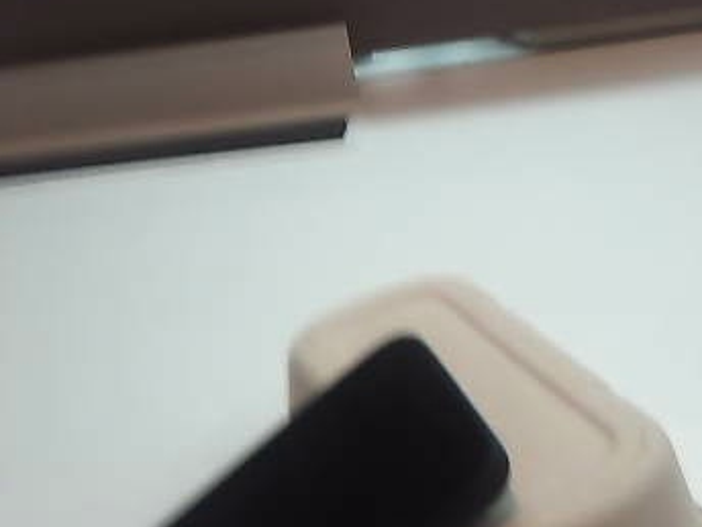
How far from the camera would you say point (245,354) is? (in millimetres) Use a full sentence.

In this image, the depth of point (245,354) is roughly 443 millimetres.

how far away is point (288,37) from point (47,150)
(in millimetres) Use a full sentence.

As the crow flies, point (47,150) to point (288,37) is 213 millimetres.

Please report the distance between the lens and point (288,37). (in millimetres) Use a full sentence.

By my estimate, point (288,37) is 736 millimetres from the camera.

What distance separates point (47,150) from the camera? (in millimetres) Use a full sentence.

The z-distance from the camera to point (47,150) is 778 millimetres.

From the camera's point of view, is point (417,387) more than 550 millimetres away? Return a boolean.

false

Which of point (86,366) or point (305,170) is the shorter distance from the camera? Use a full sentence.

Between point (86,366) and point (305,170), the lens is nearest to point (86,366).

